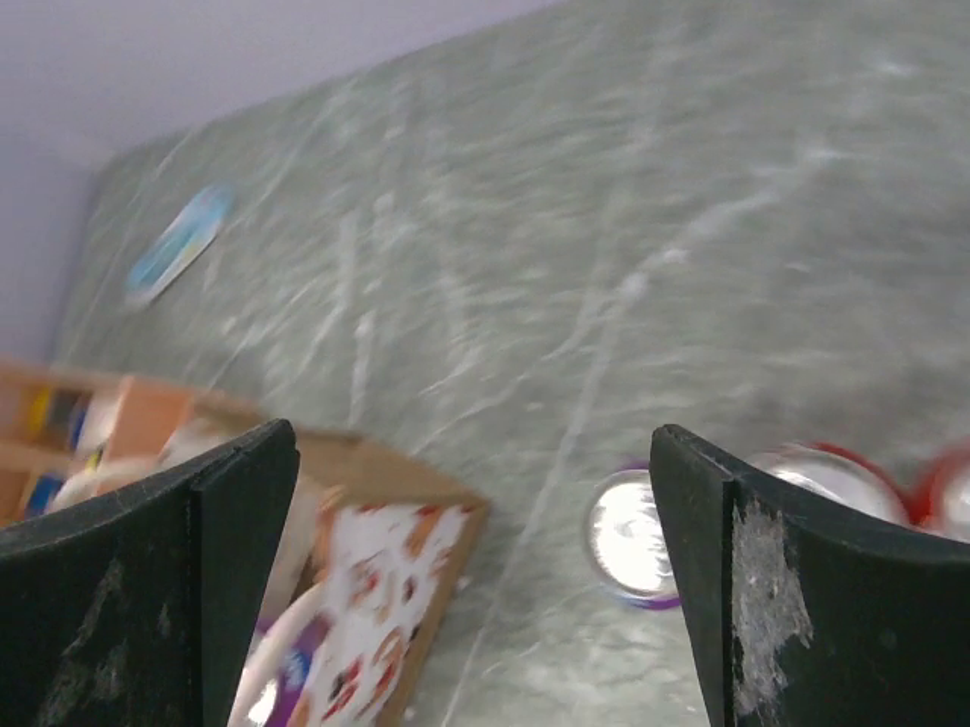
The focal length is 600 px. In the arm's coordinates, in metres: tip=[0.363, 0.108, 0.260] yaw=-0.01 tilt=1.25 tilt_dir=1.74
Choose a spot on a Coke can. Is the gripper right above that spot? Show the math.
Coke can: at (829, 470)
Spot straight below the gripper: (633, 483)
Error right in the image ≈ 0.078 m
Error up in the image ≈ 0.001 m
Image right, in the arm's axes = (cos(yaw), sin(yaw)) = (cos(-0.01), sin(-0.01)) = (1.000, -0.010)
Image up, in the arm's axes = (-sin(yaw), cos(yaw)) = (0.010, 1.000)
Move = error right × image right + error up × image up = 0.078 × (1.000, -0.010) + 0.001 × (0.010, 1.000) = (0.078, 0.000) m
New position = tip + move = (0.363, 0.108) + (0.078, 0.000) = (0.441, 0.108) m
Distance to move = √(0.078² + 0.000²) = 0.078 m
Lined up (within 0.02 m)? 0.078 ≥ 0.02, so no
